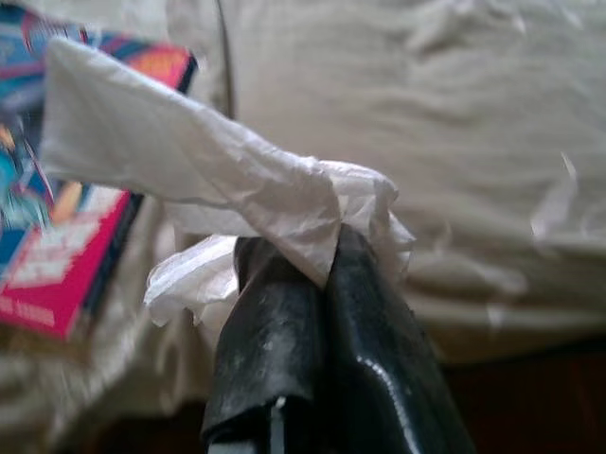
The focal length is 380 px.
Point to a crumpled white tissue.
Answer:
[219, 180]

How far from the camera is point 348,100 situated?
249 millimetres

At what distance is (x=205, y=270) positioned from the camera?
0.387 feet

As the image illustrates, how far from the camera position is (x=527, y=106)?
26.0 centimetres

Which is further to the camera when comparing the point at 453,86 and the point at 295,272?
the point at 453,86

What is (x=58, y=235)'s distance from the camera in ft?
0.651

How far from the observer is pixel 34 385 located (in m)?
0.200

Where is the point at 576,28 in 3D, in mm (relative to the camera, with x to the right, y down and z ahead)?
(206, -147, 282)

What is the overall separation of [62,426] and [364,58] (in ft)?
0.975

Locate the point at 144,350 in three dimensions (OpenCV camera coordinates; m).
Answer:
(-0.090, 0.072, 0.205)

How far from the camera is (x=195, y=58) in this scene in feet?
0.797

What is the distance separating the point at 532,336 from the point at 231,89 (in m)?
0.259

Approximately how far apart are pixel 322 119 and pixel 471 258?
0.130 m

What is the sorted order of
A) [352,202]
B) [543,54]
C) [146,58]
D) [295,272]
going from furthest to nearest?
[543,54]
[146,58]
[352,202]
[295,272]

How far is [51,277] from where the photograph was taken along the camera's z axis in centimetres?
19.3

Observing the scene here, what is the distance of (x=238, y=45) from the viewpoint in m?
0.252

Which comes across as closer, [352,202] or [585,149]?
[352,202]

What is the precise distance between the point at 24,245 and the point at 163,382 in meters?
0.107
